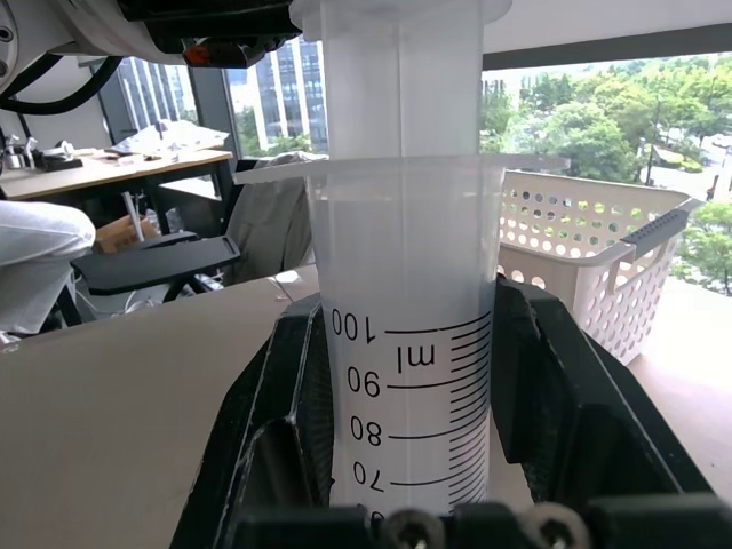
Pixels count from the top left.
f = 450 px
Input: What's the straight distance from point (460, 173) over to point (348, 437) (mm)?
Output: 54mm
Input: How far is point (332, 201) to point (599, 366) (mm)?
Output: 48mm
Input: In the actual world, the syringe barrel @ (406, 378) is how far from point (491, 337) (mm)? Don't guess: give "NOT_FOUND" if it isn't shown.
Output: 18mm
